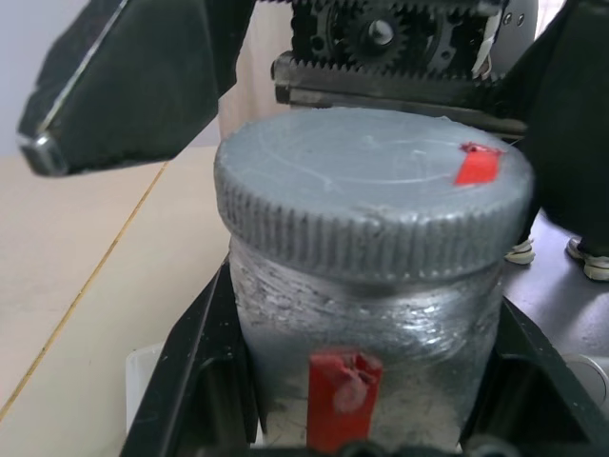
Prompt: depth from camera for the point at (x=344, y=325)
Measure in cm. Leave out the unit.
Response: 5.3

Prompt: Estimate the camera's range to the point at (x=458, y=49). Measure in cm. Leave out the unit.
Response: 8.9

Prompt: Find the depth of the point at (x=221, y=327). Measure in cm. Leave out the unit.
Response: 6.5

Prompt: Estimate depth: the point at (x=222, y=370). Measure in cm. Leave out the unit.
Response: 6.0

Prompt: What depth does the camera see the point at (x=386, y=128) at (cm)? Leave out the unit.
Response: 6.7

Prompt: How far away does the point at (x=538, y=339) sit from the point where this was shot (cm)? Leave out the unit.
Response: 6.5

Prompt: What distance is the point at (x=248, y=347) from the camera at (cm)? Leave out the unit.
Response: 6.4

